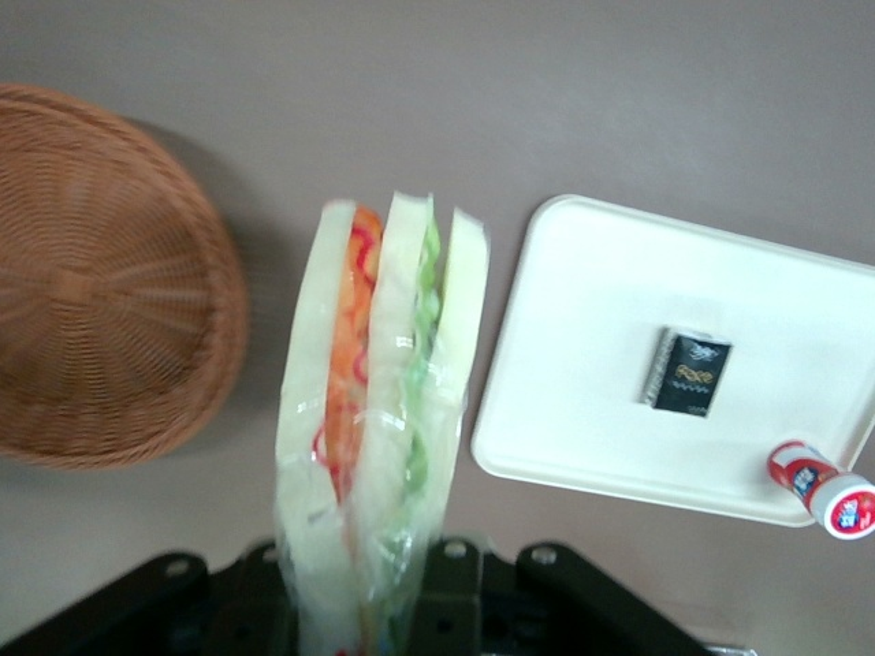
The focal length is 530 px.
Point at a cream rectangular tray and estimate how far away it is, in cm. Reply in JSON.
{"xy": [588, 397], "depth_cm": 49.8}
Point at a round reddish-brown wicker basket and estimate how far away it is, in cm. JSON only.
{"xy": [95, 272], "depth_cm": 43.4}
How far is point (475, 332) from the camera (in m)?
0.14
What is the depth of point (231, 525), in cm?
52.4
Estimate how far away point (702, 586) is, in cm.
57.1
